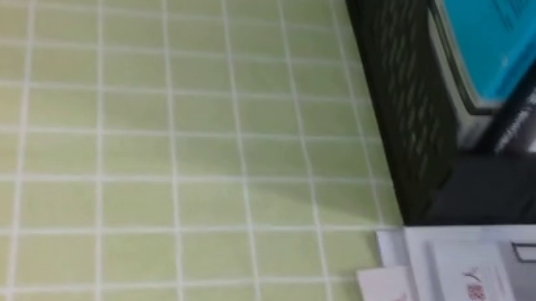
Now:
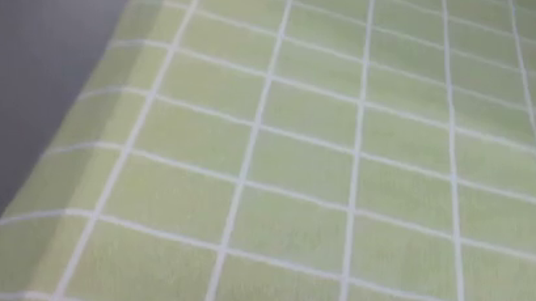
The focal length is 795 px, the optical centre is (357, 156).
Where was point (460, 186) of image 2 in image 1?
[184, 234]
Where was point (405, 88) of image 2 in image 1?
[135, 149]
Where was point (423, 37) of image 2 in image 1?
[148, 84]
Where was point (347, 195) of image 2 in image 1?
[94, 274]
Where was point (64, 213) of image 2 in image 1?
out of view
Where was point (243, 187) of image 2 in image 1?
[14, 296]
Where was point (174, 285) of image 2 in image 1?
out of view
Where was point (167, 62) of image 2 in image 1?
out of view
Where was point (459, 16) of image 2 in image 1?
[179, 48]
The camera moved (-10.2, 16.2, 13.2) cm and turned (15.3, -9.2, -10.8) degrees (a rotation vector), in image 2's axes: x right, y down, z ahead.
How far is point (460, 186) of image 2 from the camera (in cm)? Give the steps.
In image 1: (184, 234)
Lens distortion: small
With the camera's turn undone = (184, 234) rotated by (-15.3, 9.2, 10.8) degrees = (276, 430)
Shift in y = 430 − 186 = 244 px
Pixels from centre = 430 − 156 = 274 px
Depth = (focal length × move down − pixels from centre × move ahead) / shift = (795 × 16.2 − 274 × 13.2) / 244 = (12879 − 3616.8) / 244 = 9262.2 / 244 = 38.0 cm
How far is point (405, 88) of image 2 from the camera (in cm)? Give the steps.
In image 1: (135, 149)
Lens distortion: small
With the camera's turn undone = (135, 149) rotated by (-15.3, 9.2, 10.8) degrees = (249, 332)
Shift in y = 332 − 88 = 244 px
Pixels from centre = 332 − 156 = 176 px
Depth = (focal length × move down − pixels from centre × move ahead) / shift = (795 × 16.2 − 176 × 13.2) / 244 = (12879 − 2323.2) / 244 = 10555.8 / 244 = 43.3 cm
